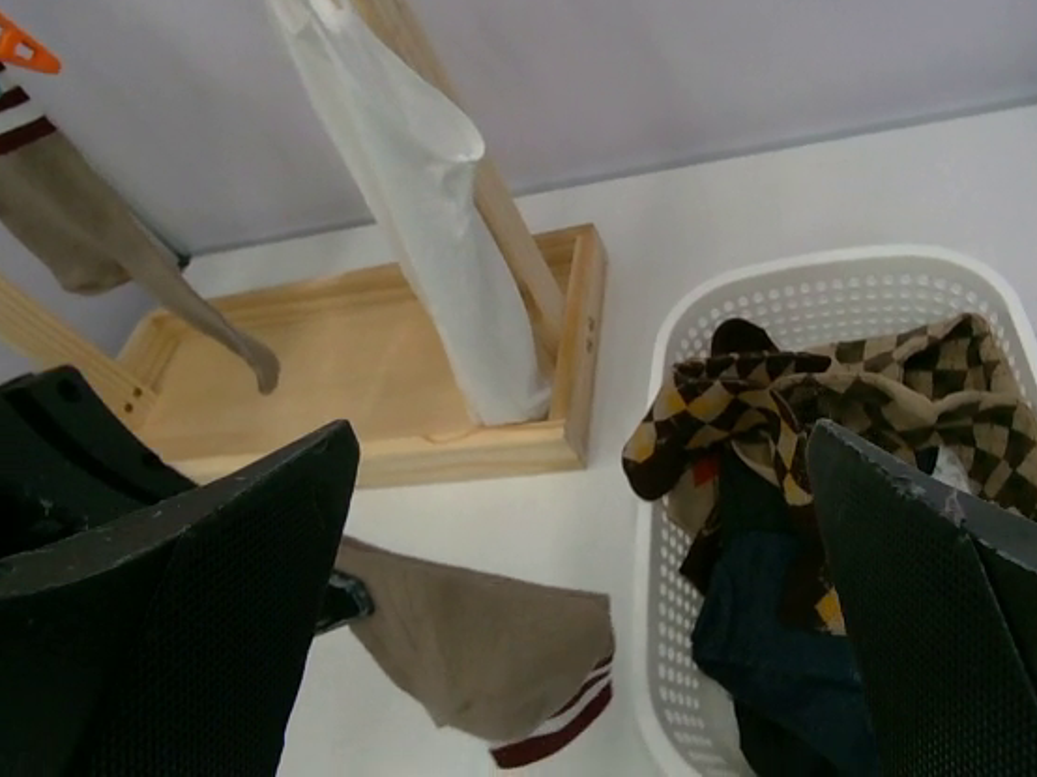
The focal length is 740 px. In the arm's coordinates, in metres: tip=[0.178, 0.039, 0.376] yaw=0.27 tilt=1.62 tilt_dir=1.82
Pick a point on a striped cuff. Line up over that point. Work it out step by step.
Striped cuff: at (579, 712)
Going straight down, the gripper lands: below the picture
Gap right in the picture ≈ -0.050 m
Gap up in the picture ≈ -0.010 m, after correcting for the viewing angle (in raw pixels, the point is above the landing spot)
Picture right, in the arm's axes = (cos(yaw), sin(yaw)) = (cos(0.27), sin(0.27)) = (0.964, 0.267)
Picture up, in the arm's axes = (-sin(yaw), cos(yaw)) = (-0.267, 0.964)
Move = gap right × picture right + gap up × picture up = -0.050 × (0.964, 0.267) + (-0.010) × (-0.267, 0.964) = (-0.046, -0.023) m
Goal = tip + move = (0.178, 0.039) + (-0.046, -0.023) = (0.132, 0.016) m
Length of the move = √((-0.046)² + (-0.023)²) = 0.051 m
Lined up to begin with (within 0.02 m)? 0.051 ≥ 0.02, so no
